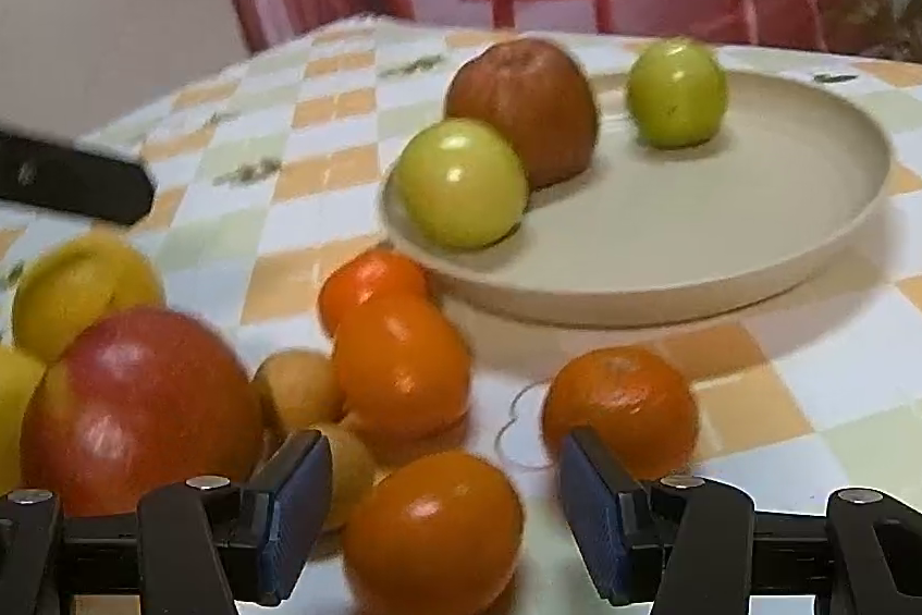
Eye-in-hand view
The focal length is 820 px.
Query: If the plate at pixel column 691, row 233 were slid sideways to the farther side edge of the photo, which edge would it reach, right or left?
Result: left
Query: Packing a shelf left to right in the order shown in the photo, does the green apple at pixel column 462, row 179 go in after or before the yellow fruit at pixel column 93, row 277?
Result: after
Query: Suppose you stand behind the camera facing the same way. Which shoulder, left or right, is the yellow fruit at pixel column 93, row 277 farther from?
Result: right
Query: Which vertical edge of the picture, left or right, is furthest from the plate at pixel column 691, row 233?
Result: left
